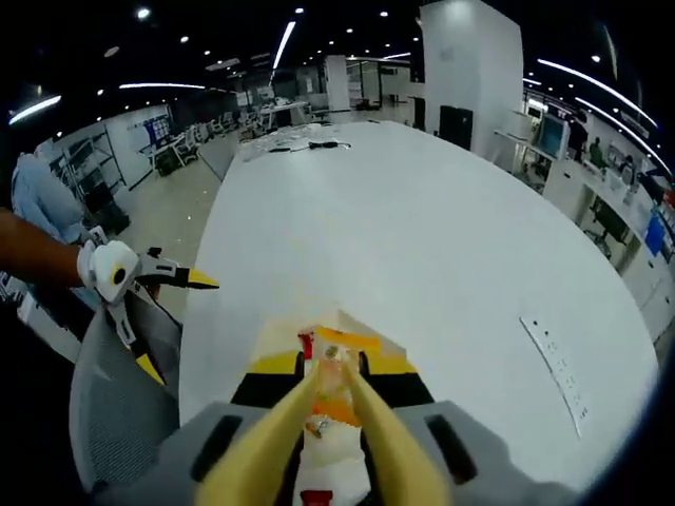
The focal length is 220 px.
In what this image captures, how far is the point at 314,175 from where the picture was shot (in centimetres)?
73.8

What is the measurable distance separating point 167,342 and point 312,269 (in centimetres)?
31.7

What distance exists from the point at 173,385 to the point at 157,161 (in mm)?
6039

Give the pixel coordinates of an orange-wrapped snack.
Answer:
(340, 364)

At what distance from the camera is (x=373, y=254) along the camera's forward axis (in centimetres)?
42.8

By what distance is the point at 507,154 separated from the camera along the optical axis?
204.9 cm

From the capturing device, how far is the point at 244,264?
0.44m

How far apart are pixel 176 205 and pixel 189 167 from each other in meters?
2.45

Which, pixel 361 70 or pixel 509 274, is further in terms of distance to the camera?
pixel 361 70

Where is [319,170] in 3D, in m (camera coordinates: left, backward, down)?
(0.058, -0.775, -0.314)

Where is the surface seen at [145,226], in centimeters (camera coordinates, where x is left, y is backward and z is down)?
(294.5, -249.0, -45.4)

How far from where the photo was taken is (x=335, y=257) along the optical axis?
431 millimetres

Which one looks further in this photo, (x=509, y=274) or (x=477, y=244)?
(x=477, y=244)

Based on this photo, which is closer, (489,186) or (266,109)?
(489,186)

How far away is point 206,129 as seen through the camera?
5014 mm

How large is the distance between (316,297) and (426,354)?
0.649ft

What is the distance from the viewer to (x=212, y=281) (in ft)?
0.94

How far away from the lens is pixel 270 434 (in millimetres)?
44
